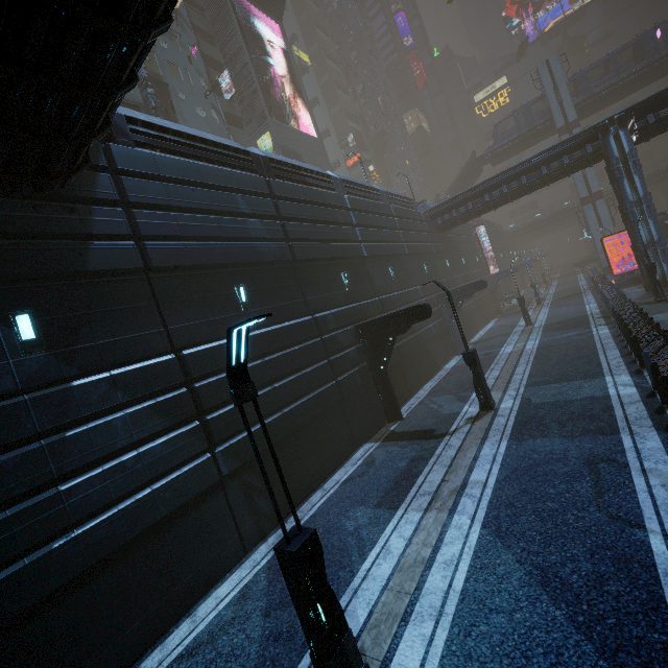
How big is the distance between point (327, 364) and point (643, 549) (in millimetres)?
10000

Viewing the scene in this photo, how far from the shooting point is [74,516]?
657 centimetres

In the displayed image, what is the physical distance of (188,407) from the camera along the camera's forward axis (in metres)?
8.83

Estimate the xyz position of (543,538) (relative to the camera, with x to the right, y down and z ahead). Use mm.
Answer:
(4068, 3966, 6492)

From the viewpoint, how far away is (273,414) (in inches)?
434

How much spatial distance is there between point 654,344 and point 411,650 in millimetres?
13946

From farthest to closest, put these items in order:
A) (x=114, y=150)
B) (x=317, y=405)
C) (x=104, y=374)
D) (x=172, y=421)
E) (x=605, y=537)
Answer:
(x=317, y=405)
(x=114, y=150)
(x=172, y=421)
(x=104, y=374)
(x=605, y=537)

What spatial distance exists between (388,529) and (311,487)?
4004 mm

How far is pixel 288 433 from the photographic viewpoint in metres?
11.2

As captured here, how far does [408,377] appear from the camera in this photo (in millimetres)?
19250

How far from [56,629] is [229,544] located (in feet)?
11.9

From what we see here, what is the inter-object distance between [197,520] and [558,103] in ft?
185

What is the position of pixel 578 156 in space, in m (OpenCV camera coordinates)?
(16.85, -12.25, 23.00)

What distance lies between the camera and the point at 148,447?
25.9 feet

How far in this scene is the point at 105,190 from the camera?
8617mm

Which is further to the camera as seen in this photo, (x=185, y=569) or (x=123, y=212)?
(x=123, y=212)

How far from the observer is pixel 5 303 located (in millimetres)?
6746

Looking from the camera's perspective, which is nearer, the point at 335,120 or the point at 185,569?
the point at 185,569

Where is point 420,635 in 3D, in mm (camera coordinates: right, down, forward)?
(1405, 4913, 5449)

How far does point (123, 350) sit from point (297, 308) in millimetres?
6598

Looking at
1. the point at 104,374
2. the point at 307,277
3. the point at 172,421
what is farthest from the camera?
the point at 307,277

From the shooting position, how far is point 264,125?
34156mm
